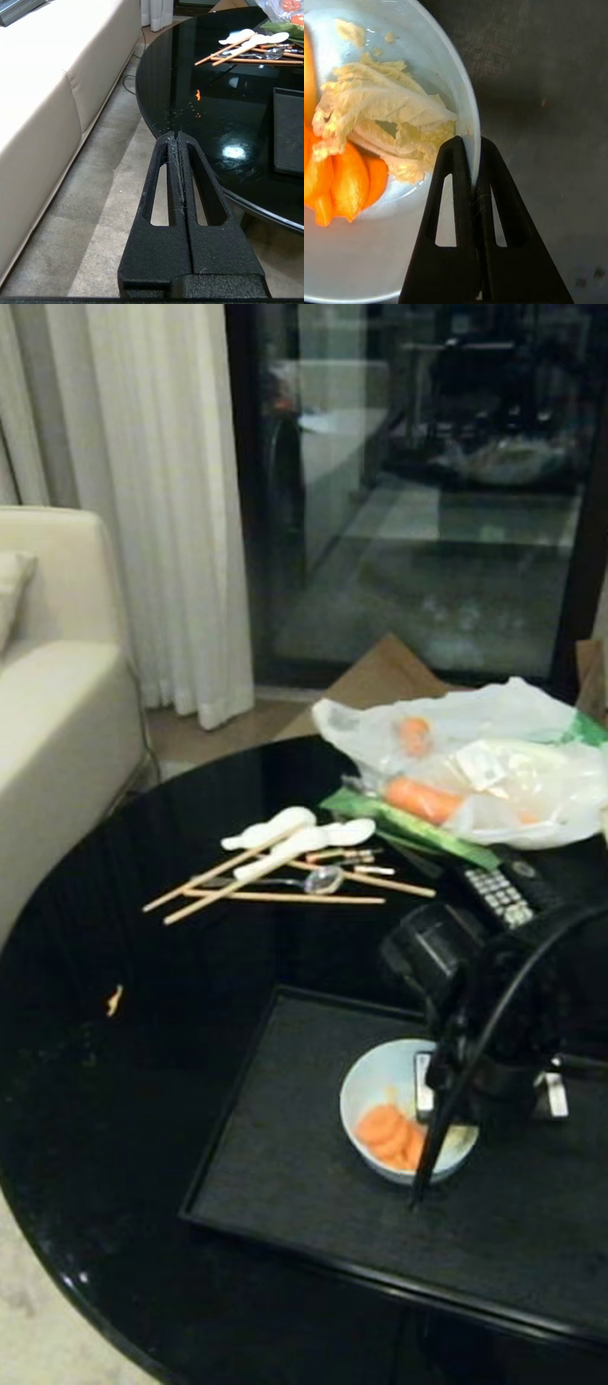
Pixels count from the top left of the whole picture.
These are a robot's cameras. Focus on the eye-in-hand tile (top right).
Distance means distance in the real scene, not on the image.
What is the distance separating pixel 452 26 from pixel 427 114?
39mm

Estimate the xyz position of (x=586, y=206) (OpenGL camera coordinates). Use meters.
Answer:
(0.071, -0.030, -0.177)

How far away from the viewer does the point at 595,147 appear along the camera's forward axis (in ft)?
0.533

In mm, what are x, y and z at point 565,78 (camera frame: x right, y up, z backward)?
(50, 33, -147)

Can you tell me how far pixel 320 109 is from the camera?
0.452ft

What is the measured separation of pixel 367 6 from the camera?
0.423 ft

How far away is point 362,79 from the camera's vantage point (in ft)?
0.458

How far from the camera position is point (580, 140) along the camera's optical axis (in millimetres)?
160

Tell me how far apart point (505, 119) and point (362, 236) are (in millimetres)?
95

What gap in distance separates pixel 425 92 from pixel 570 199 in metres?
0.097

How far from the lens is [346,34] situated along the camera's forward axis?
0.140 m

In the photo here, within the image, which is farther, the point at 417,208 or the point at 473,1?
the point at 417,208

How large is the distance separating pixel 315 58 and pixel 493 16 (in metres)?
0.082

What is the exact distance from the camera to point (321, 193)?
0.141 meters

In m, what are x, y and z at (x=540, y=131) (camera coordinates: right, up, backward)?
(0.041, 0.010, -0.157)

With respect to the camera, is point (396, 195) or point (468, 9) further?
point (396, 195)

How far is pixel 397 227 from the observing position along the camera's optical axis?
16.6 cm

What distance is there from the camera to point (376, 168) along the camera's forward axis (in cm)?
14.8

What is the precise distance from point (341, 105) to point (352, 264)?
0.256ft

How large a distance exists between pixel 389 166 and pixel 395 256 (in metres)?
0.045
